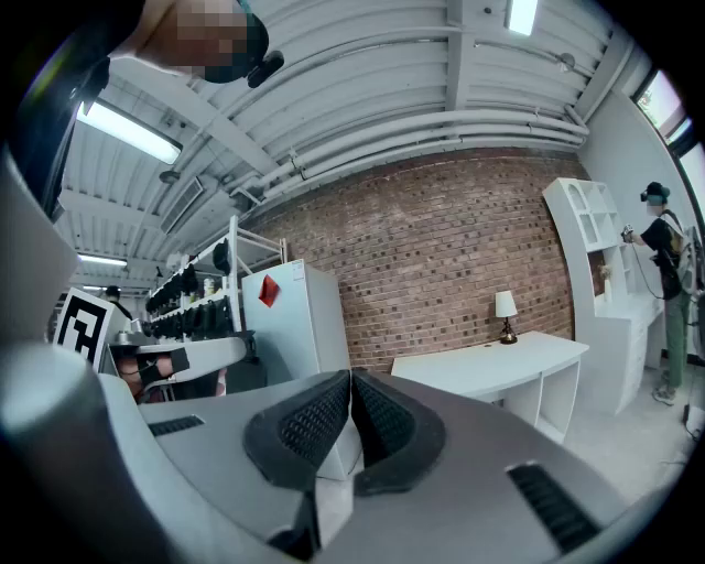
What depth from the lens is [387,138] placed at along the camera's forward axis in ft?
4.12

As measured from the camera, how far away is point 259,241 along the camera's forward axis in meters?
1.35

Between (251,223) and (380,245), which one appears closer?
(380,245)

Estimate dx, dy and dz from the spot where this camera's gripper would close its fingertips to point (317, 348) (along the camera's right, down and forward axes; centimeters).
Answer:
(-18.8, 30.0, 75.4)

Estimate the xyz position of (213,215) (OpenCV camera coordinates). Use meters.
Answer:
(-1.775, -0.866, 1.648)

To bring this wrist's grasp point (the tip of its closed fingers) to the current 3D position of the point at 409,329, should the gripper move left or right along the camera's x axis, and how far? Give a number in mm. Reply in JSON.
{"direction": "right", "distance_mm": 456}

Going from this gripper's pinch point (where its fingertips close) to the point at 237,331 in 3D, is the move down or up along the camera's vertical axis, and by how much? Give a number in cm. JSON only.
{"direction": "down", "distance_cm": 25.9}

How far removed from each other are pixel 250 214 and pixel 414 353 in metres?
2.32

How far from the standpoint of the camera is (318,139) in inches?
54.73

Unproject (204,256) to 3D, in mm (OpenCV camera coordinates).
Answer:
(-1324, -246, 1175)

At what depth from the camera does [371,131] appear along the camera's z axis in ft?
3.45

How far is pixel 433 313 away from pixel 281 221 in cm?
180.9

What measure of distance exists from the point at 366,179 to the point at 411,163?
479 millimetres

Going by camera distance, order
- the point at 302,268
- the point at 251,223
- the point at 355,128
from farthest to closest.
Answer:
the point at 251,223 > the point at 355,128 > the point at 302,268

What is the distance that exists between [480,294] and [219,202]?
2.77 metres

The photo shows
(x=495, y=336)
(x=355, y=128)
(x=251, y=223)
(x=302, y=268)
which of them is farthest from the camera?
(x=251, y=223)

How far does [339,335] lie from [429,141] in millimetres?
1897

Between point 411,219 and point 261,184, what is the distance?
4.786 ft

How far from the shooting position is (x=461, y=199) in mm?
1233

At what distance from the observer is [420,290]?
1285mm

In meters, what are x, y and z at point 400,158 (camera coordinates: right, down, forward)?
(0.469, -1.264, 1.407)

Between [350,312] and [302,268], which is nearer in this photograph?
[302,268]

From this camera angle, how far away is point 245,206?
1732 millimetres

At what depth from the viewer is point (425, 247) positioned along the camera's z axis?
1297 millimetres

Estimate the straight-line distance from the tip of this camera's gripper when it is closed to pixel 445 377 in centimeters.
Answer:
99.1

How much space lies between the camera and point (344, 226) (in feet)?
4.98
